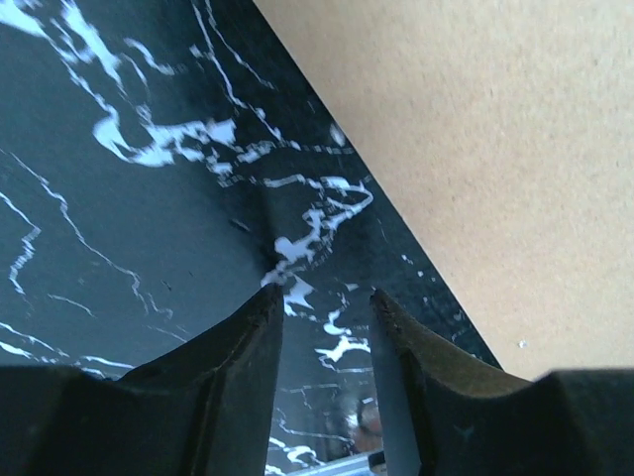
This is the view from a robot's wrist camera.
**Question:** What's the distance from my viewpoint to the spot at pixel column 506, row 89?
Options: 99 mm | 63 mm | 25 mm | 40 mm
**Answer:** 99 mm

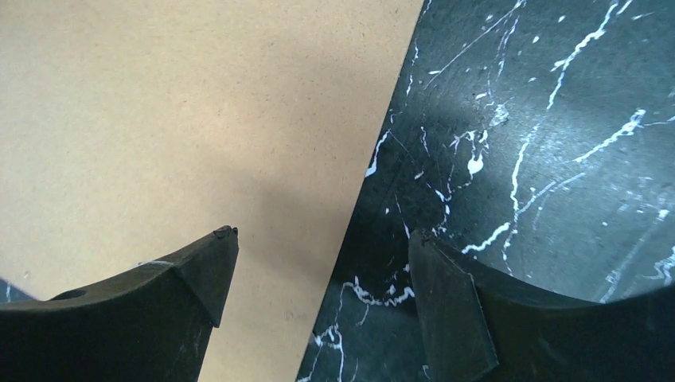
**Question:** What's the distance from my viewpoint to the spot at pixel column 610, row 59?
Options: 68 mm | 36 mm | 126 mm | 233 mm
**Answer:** 126 mm

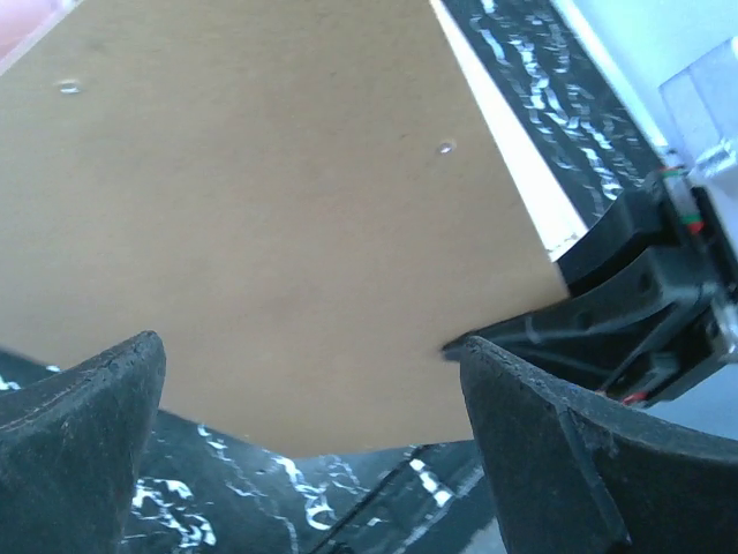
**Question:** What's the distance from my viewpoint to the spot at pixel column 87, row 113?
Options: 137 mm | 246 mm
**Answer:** 137 mm

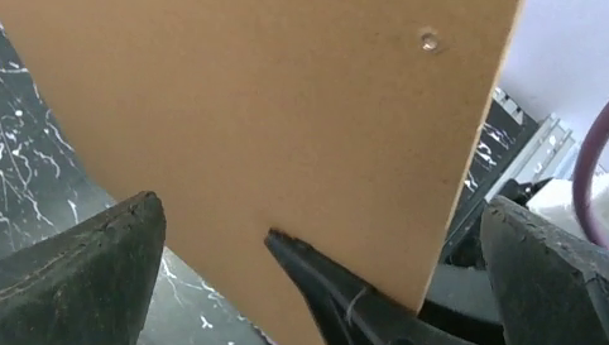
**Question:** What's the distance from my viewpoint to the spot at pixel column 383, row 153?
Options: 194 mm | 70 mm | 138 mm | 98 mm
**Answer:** 138 mm

